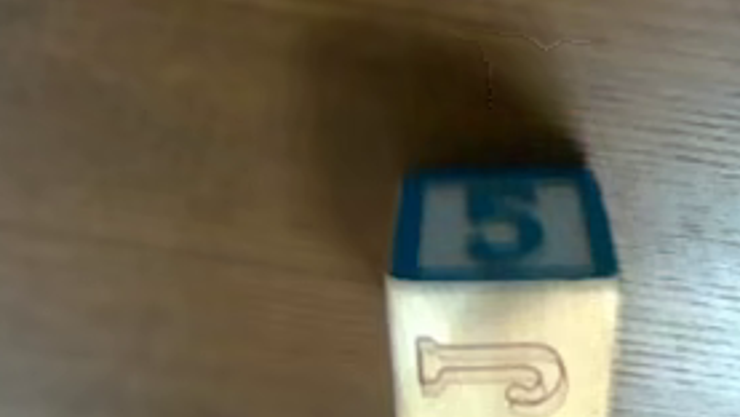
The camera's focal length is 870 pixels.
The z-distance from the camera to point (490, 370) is 11.4 centimeters.
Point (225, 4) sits 12.4 centimeters from the camera.
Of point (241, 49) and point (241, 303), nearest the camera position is point (241, 49).
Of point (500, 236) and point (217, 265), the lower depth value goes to point (500, 236).
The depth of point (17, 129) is 13.8 centimeters.
